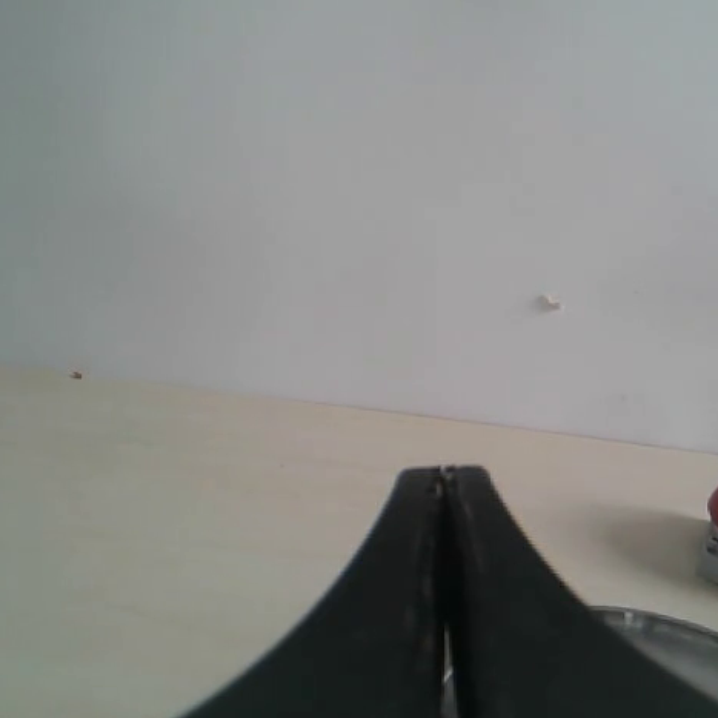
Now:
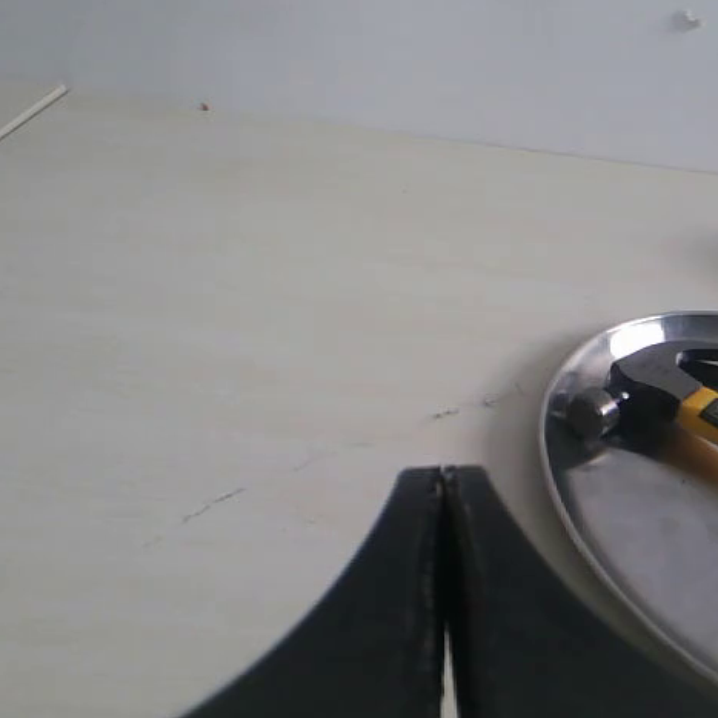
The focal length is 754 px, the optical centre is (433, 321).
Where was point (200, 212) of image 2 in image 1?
[50, 502]
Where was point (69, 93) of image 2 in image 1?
out of view
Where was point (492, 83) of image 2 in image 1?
[372, 353]
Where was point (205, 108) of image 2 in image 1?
[77, 376]
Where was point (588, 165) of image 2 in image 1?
[466, 430]
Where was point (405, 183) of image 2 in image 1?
[280, 456]
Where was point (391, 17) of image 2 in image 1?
[274, 293]
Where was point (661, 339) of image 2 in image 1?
hidden
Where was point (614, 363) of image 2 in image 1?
hidden
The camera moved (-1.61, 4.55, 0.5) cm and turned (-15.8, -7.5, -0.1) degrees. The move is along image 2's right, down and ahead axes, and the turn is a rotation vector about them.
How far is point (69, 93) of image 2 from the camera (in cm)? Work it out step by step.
In image 1: out of view, so can't triangulate
Estimated depth ≈ 63.5 cm
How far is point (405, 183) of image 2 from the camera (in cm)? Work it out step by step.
In image 1: (280, 456)
Lens distortion: small
With the camera's turn undone = (280, 456) rotated by (15.8, 7.5, 0.1) degrees = (382, 245)
Shift in y = 245 − 183 = 62 px
Pixels from centre = 245 − 321 = -76 px
Depth = (focal length × move down − pixels from centre × move ahead) / shift = (754 × 4.55 − (-76) × 0.5) / 62 = (3430.7 − (-38)) / 62 = 3468.7 / 62 = 55.9 cm
